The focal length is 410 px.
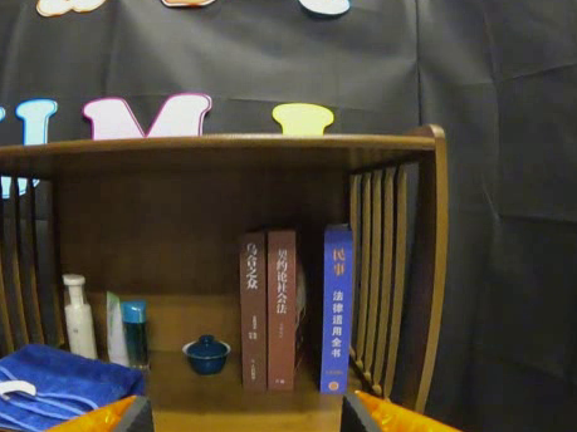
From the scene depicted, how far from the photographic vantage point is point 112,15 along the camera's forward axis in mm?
1005

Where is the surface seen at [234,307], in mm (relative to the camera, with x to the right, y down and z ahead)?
(-94, 185, 707)

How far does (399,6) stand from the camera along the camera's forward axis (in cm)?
115.8

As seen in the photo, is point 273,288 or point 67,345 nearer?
point 273,288

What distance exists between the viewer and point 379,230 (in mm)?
565

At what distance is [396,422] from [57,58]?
126.9 centimetres

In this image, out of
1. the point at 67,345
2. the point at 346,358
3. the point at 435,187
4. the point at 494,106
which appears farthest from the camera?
the point at 494,106

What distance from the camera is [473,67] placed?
1.000 m

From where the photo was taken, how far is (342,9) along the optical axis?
112.7 centimetres

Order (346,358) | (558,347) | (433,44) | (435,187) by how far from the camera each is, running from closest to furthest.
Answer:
(435,187) → (346,358) → (558,347) → (433,44)

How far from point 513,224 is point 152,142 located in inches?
33.44

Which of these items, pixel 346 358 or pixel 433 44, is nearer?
pixel 346 358

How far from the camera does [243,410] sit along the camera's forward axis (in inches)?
19.32

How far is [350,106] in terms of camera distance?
1.129 meters

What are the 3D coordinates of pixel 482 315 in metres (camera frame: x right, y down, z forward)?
(0.501, 0.286, 0.945)

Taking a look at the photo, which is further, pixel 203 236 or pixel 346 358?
pixel 203 236

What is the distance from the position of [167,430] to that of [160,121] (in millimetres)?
880

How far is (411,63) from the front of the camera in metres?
1.164

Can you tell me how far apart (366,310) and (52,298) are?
0.546m

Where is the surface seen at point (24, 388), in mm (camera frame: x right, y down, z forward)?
(-308, 234, 371)

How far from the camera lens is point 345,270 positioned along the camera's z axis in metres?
0.537

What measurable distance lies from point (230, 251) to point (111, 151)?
15.12 inches

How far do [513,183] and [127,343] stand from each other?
0.910 metres
